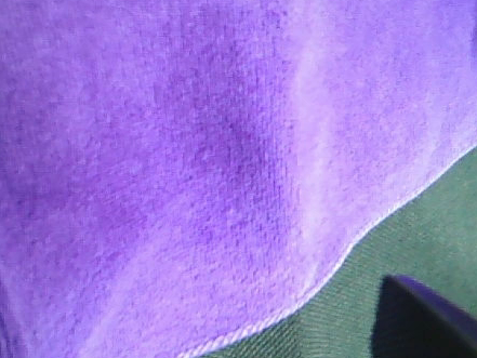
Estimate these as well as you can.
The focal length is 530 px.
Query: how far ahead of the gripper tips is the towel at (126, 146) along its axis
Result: I'd say 1.4 centimeters.
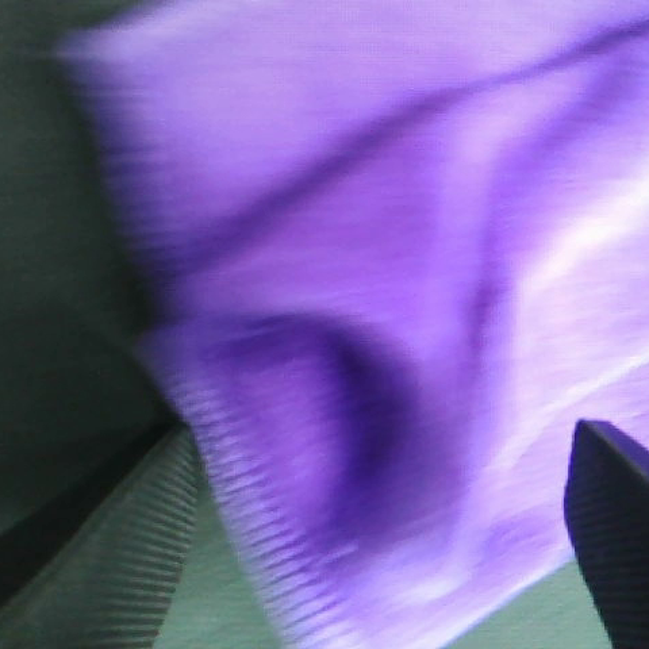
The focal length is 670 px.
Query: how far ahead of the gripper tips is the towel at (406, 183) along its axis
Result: I'd say 1.5 centimeters.
